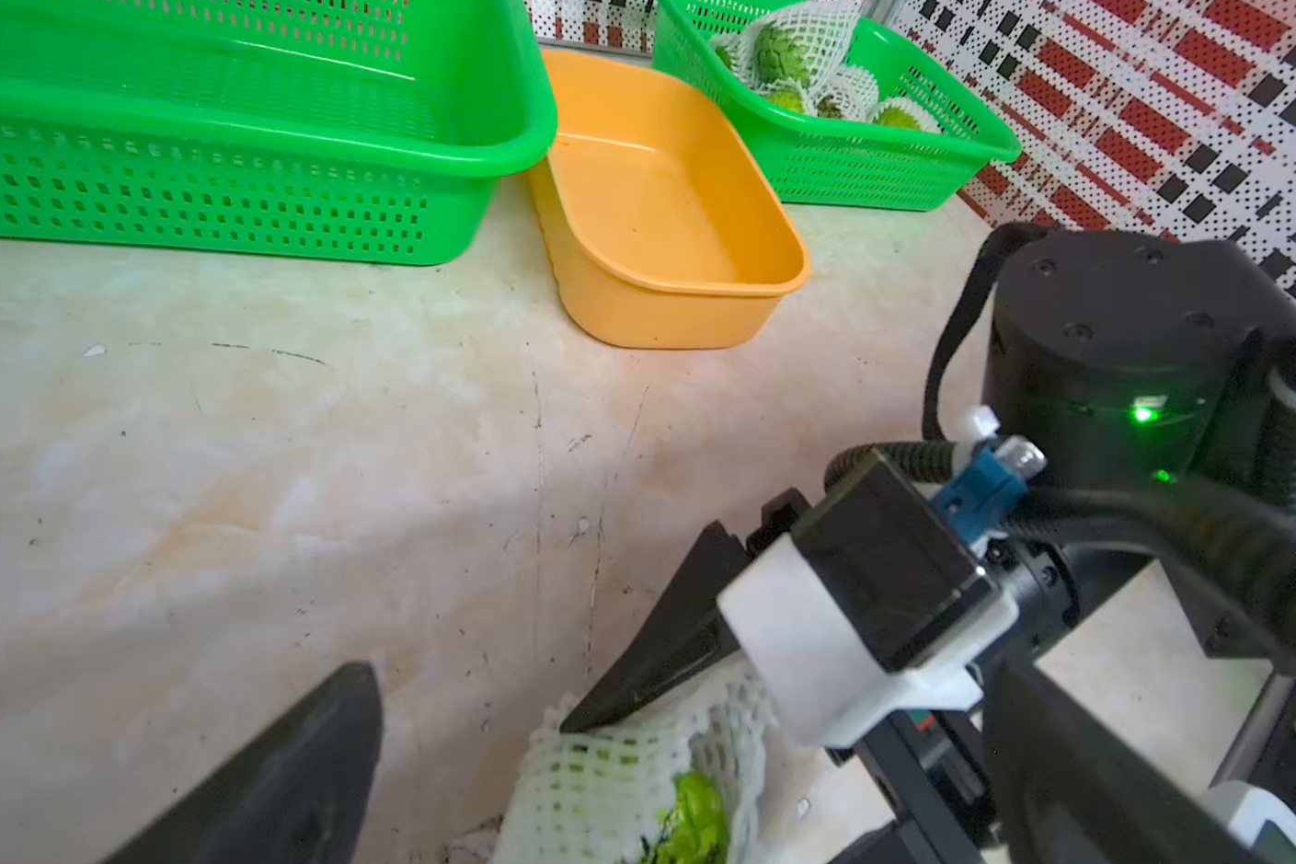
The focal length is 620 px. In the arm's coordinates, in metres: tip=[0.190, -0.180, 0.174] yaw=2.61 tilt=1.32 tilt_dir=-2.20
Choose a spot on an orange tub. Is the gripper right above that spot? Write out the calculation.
Orange tub: pixel (680, 257)
Going straight down, the gripper lands at: (534, 858)
Offset right in the image ≈ 0.057 m
Offset up in the image ≈ 0.343 m
Image right, in the arm's axes = (cos(yaw), sin(yaw)) = (cos(2.61), sin(2.61)) = (-0.862, 0.507)
Image up, in the arm's axes = (-sin(yaw), cos(yaw)) = (-0.507, -0.862)
Move = offset right × image right + offset up × image up = 0.057 × (-0.862, 0.507) + 0.343 × (-0.507, -0.862) = (-0.223, -0.267) m
Target = tip + move = (0.190, -0.180) + (-0.223, -0.267) = (-0.033, -0.447) m
Length of the move = √((-0.223)² + (-0.267)²) = 0.348 m
Lined up (within 0.02 m)? 0.348 ≥ 0.02, so no
